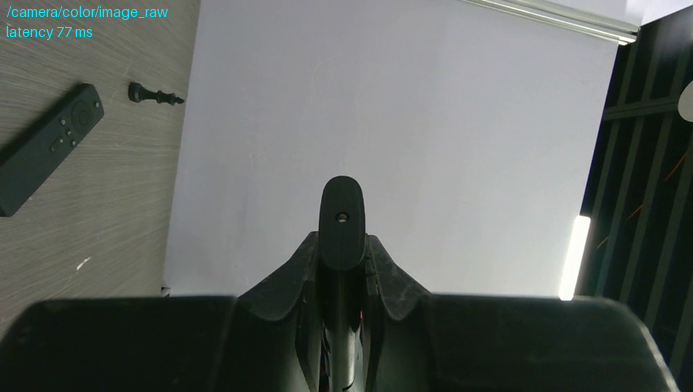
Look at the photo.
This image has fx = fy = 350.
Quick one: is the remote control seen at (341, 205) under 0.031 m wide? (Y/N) Y
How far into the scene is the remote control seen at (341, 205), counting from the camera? 0.115 m
